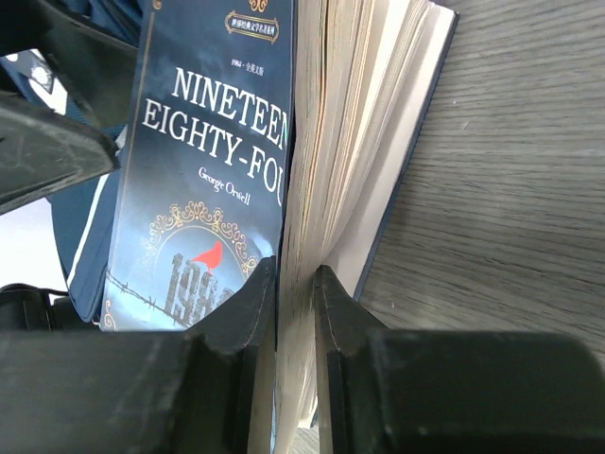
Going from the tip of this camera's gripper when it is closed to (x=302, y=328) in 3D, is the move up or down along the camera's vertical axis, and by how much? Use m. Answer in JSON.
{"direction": "down", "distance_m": 0.020}

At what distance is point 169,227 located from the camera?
0.610 ft

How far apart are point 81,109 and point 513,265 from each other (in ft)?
0.774

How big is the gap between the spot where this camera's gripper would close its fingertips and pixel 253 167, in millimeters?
46

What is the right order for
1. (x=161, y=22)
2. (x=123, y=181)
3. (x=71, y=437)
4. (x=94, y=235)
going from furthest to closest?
(x=94, y=235) > (x=123, y=181) > (x=161, y=22) > (x=71, y=437)

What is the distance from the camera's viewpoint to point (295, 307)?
0.441 ft

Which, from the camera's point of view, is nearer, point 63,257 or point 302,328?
point 302,328

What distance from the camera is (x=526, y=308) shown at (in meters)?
0.117

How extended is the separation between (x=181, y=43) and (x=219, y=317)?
0.133 metres

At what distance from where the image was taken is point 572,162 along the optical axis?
104mm

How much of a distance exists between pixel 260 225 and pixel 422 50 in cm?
8.7

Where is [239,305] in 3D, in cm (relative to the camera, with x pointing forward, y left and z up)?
(9.6, 1.7, -2.1)

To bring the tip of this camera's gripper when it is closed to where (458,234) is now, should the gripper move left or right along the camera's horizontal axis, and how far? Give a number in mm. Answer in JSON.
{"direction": "right", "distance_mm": 58}

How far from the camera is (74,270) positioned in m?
0.347

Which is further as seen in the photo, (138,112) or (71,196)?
(71,196)

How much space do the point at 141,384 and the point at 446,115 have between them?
0.129 m

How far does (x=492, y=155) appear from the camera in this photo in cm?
12.0

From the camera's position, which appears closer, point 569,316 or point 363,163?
point 569,316

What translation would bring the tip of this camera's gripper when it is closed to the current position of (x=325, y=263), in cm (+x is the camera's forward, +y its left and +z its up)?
(0.2, -1.2, 0.3)

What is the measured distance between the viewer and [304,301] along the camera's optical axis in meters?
0.137

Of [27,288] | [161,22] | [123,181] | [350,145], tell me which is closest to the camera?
[350,145]

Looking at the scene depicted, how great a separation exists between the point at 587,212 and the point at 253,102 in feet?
0.386

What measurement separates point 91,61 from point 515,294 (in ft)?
0.756

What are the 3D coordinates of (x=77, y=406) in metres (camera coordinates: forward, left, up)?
(0.030, 0.019, -0.015)

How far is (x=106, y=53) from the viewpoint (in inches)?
7.75

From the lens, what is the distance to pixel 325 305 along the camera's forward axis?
0.097 m

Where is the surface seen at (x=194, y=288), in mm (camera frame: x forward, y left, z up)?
(184, 54, -30)
